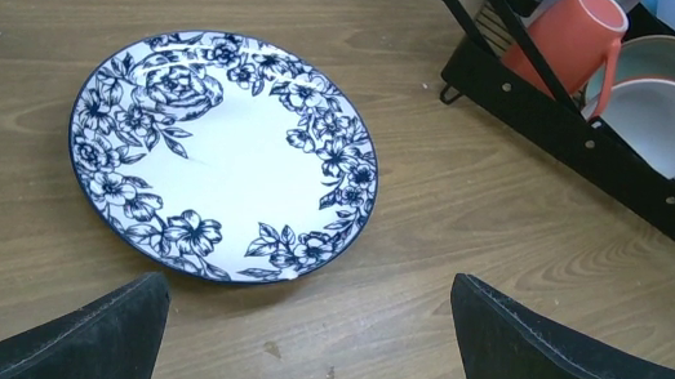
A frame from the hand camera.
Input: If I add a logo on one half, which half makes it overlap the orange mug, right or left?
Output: right
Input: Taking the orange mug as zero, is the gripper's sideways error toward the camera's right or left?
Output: left
